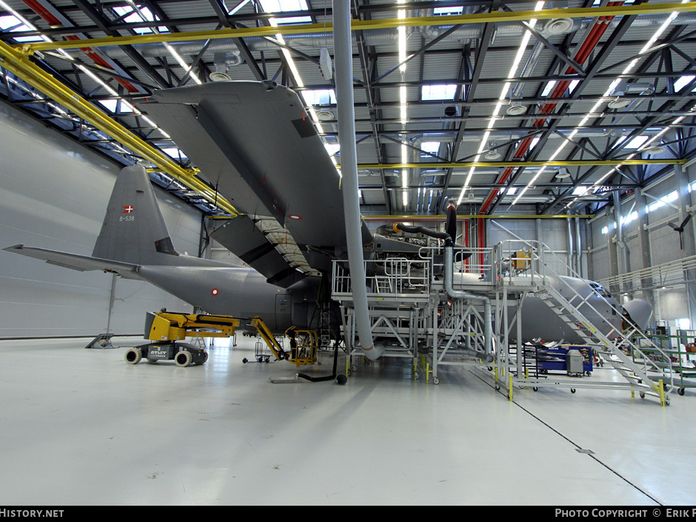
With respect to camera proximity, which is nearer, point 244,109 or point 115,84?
point 244,109

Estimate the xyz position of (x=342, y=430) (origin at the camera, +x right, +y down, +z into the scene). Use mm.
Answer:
(-69, 2204, 4681)

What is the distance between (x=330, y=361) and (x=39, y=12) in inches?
581

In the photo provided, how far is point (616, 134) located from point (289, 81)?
51.6 ft

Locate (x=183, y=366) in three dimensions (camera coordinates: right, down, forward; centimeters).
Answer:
(-461, 298, 1020)

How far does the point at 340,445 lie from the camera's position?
4095 mm

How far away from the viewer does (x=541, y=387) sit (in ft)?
29.6

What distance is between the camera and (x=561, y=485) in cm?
311

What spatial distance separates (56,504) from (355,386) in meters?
6.04

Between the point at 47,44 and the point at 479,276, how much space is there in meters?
15.8

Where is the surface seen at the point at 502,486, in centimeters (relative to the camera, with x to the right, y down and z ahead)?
(132, 193, 306)

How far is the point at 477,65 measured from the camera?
12015 mm

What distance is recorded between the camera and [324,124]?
17.6m

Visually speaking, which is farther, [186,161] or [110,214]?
[186,161]

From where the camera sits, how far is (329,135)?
17711 mm

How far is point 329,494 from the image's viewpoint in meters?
2.85

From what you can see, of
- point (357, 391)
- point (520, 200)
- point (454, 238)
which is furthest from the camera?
point (520, 200)

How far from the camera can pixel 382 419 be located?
5303 millimetres

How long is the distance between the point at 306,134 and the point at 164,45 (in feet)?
33.7

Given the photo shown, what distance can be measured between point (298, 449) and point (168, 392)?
4016 mm

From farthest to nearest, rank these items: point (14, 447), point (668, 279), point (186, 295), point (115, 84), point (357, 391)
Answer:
1. point (668, 279)
2. point (115, 84)
3. point (186, 295)
4. point (357, 391)
5. point (14, 447)

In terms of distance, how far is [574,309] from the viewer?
25.8 ft

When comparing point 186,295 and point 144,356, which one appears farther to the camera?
point 186,295
